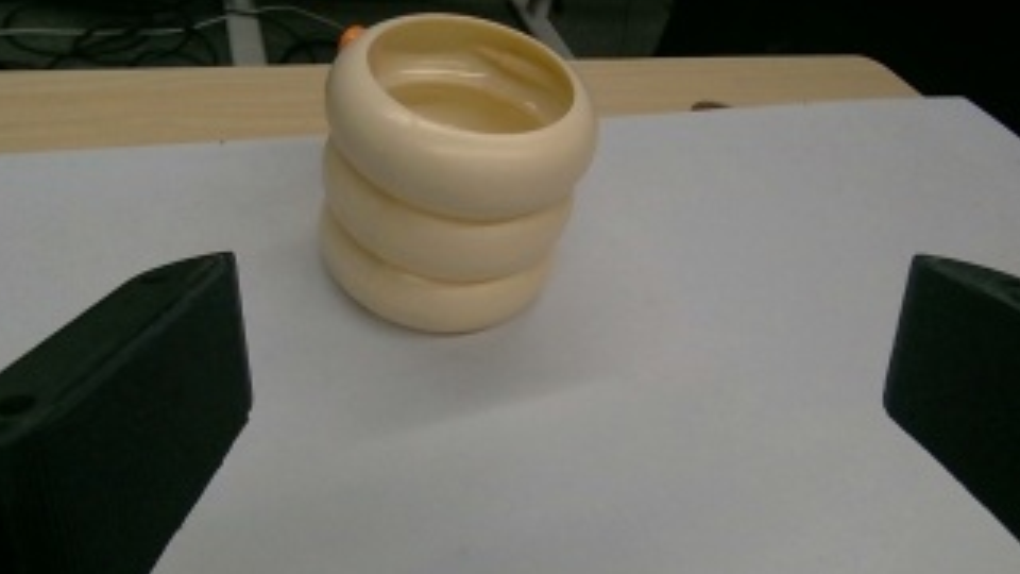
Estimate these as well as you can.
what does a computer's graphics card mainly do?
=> it renders the images and video that get shown on the screen.
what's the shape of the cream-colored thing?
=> it's round and open at the top, like three stacked rings.
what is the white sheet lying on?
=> the white sheet is lying on a light wooden table.
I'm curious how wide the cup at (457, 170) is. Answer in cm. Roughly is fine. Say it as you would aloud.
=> Ten centimetres.
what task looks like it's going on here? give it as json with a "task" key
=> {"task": "reaching toward a cream cup with an open gripper, probably to pick it up"}
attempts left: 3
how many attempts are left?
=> 3 attempts
